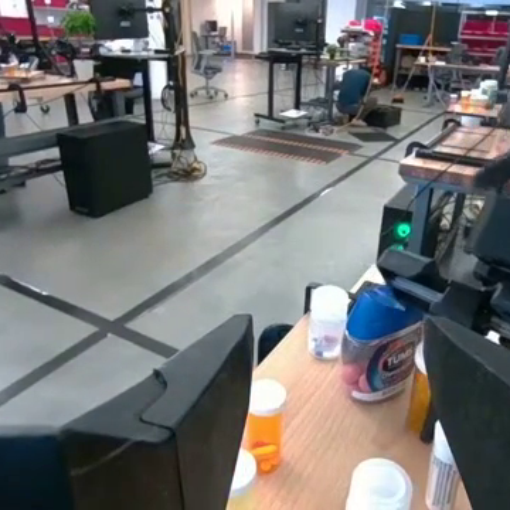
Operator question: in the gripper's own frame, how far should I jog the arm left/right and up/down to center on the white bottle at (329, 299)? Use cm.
right: 1.0; down: 11.9

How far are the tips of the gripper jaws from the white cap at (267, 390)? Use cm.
20.4

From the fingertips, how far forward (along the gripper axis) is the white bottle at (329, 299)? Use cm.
27.7

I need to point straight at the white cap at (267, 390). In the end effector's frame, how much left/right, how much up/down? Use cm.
left: 3.6; down: 12.7

